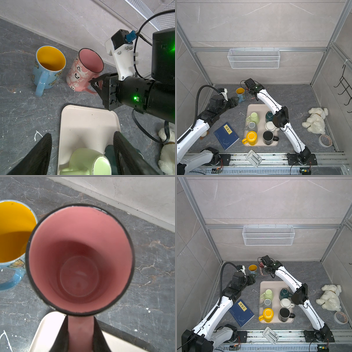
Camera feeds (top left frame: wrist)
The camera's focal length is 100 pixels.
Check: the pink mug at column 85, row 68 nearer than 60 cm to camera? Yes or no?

yes

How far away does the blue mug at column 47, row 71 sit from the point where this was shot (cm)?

25.4

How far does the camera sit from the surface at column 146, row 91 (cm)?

16.5

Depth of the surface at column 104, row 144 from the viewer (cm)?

38.3

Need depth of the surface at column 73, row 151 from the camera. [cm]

31.4

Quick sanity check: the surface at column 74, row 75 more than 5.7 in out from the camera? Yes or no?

yes

